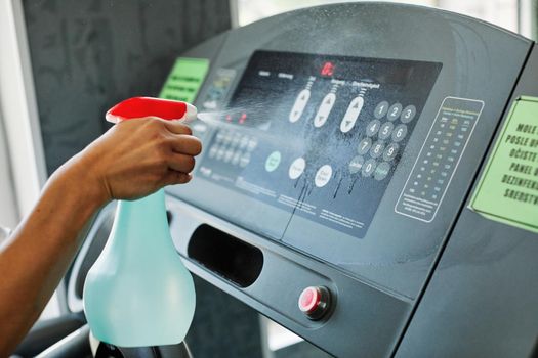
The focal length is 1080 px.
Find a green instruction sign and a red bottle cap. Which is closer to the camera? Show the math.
Green instruction sign: pixel (185, 79), depth ≈ 178.1 cm
Red bottle cap: pixel (151, 109), depth ≈ 117.2 cm
Comparison: 117.2 < 178.1
Closer: red bottle cap
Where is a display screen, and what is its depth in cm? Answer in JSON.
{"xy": [319, 133], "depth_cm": 139.3}
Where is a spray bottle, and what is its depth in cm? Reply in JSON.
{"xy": [140, 261], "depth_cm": 118.2}
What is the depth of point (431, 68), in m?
1.291
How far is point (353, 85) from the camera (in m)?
1.380
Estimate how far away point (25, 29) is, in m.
1.703
